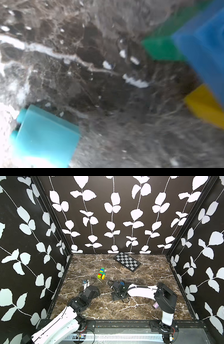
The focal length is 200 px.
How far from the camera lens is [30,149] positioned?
0.124m

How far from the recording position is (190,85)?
0.539 ft

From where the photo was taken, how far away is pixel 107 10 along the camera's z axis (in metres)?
0.143

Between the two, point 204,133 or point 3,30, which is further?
point 204,133

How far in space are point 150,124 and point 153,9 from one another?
0.075m

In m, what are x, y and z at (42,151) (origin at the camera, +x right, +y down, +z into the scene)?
(-0.045, 0.041, 0.127)

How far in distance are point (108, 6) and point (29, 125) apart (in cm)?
9.2

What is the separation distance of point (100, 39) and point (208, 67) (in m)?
0.065

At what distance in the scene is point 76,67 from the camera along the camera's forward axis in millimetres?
143

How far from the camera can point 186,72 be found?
16.2cm

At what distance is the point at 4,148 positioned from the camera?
0.452ft

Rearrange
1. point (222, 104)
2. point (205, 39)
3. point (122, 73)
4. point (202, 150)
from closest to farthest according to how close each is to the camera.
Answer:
point (205, 39) < point (222, 104) < point (122, 73) < point (202, 150)

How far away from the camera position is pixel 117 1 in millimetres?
144

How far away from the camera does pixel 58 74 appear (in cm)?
14.0

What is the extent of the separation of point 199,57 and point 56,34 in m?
0.083

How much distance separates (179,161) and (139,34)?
0.293 ft

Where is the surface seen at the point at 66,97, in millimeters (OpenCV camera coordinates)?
(-33, 10, 144)

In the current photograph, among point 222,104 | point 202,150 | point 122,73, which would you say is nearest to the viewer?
point 222,104

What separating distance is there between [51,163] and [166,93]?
0.091m

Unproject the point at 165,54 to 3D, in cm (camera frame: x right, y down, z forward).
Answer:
(2.9, -1.7, 13.5)

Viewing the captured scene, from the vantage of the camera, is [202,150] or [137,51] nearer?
[137,51]

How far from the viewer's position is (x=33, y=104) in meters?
0.136

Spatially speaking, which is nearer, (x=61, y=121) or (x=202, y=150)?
(x=61, y=121)
